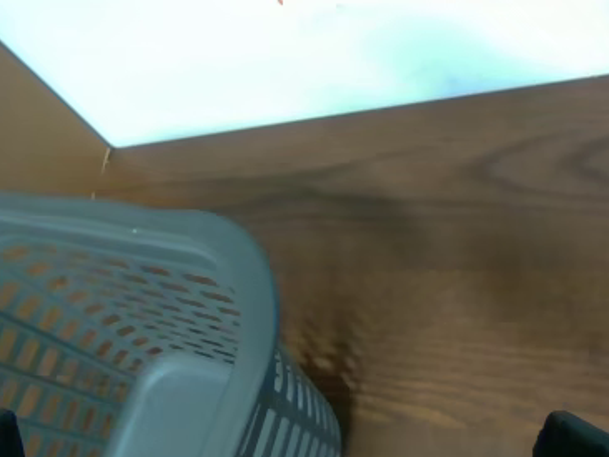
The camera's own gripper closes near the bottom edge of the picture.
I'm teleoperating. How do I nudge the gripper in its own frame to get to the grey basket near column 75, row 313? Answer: 17.2 centimeters to the left, 18.4 centimeters down, 32.7 centimeters forward
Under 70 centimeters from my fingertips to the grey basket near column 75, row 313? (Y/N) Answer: Y
